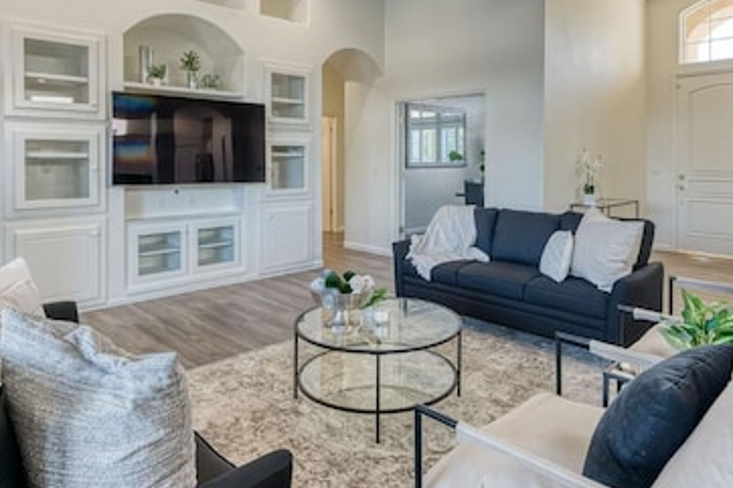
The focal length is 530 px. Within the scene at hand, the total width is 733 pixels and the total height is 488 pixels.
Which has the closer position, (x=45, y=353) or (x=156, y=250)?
(x=45, y=353)

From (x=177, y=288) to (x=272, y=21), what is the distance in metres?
2.86

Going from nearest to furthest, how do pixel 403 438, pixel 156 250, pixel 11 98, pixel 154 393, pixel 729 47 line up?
pixel 154 393
pixel 403 438
pixel 11 98
pixel 156 250
pixel 729 47

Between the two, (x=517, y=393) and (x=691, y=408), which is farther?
(x=517, y=393)

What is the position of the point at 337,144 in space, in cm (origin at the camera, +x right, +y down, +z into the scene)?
(-49, -177, 909)

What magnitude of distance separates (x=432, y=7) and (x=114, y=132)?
3.74m

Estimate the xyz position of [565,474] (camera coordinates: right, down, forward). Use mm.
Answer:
(436, 489, 1202)

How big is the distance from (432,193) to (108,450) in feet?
19.6

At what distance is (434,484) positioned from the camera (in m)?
1.51

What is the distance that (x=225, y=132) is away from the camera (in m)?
5.21

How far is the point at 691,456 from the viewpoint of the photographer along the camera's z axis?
1068 mm

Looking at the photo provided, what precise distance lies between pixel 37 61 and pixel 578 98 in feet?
17.0

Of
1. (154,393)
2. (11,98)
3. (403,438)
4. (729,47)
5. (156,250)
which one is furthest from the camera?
(729,47)

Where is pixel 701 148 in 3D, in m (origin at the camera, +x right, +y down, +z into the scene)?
(4.36, -1.25, 6.52)

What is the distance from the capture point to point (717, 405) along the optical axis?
3.54ft

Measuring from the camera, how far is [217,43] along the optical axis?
5.30 metres

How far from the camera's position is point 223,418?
110 inches

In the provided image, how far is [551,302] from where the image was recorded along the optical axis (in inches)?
138

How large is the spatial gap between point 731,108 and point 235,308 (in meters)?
6.29

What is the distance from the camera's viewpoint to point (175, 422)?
4.03 feet

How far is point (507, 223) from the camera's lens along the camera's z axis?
14.0 ft

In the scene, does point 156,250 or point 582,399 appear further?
point 156,250

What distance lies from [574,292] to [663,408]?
2.34 metres
